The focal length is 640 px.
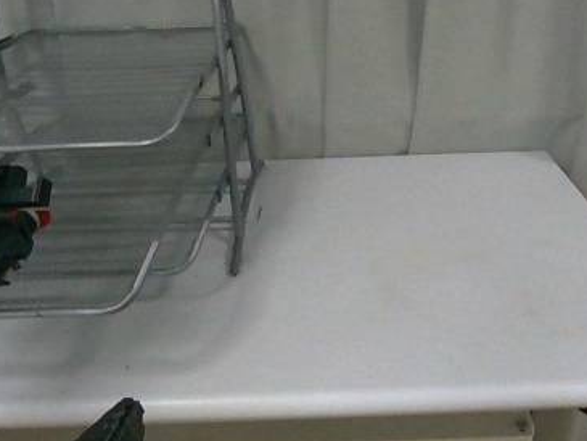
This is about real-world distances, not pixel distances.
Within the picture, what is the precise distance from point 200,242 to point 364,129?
315mm

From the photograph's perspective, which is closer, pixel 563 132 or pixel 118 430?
pixel 118 430

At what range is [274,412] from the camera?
0.468 metres

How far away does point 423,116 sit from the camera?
2.613 feet

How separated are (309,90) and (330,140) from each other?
0.067 metres

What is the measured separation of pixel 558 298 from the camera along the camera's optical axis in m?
0.558

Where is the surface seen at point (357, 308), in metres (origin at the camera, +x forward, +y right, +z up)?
(0.560, 0.057, -0.078)

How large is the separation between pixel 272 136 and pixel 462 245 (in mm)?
304

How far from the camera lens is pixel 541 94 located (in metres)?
0.785

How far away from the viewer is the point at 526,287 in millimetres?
575

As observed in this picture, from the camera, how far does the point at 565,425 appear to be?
3.191 feet

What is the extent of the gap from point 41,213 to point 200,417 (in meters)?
0.185

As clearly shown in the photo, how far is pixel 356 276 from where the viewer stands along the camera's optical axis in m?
0.604

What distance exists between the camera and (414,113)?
802 millimetres

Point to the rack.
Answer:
(135, 129)

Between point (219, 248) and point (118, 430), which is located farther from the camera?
point (219, 248)

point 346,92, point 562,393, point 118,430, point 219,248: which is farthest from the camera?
point 346,92

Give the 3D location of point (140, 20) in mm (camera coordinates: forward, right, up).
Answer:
(746, -172, 226)
